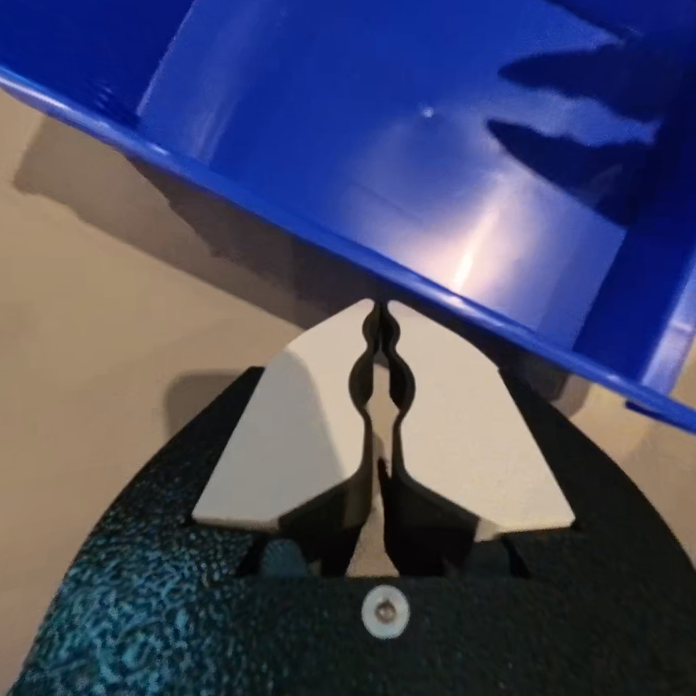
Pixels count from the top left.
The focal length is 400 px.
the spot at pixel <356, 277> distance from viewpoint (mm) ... 212
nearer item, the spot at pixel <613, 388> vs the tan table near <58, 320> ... spot at pixel <613, 388>
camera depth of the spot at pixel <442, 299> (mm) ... 116
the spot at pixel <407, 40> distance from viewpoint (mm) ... 205
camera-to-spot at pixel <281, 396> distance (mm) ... 90
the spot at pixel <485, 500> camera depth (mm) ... 66
